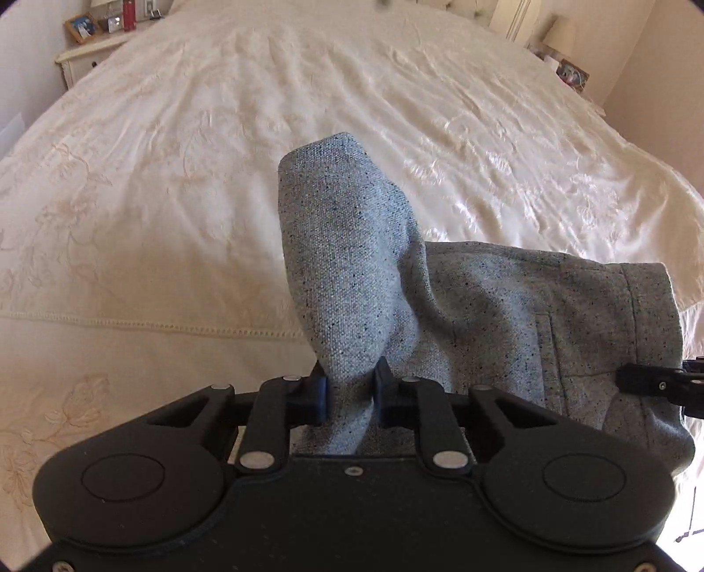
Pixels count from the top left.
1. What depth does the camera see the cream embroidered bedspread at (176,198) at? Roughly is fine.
Looks like 30 cm.
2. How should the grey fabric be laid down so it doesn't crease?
Lower it slowly, keeping it spread flat.
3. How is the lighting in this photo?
The room is lit by soft light, bright enough to see the fabric's texture clearly.
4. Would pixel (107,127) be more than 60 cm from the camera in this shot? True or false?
False
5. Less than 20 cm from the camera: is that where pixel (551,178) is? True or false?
False
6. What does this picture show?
A black gripper pinches a speckled grey piece of fabric, possibly a garment, above a bed with a cream embroidered bedspread, while another black gripper holds the fabric at the right.
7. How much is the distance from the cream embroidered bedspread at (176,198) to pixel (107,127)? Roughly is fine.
Straight line: 24 cm.
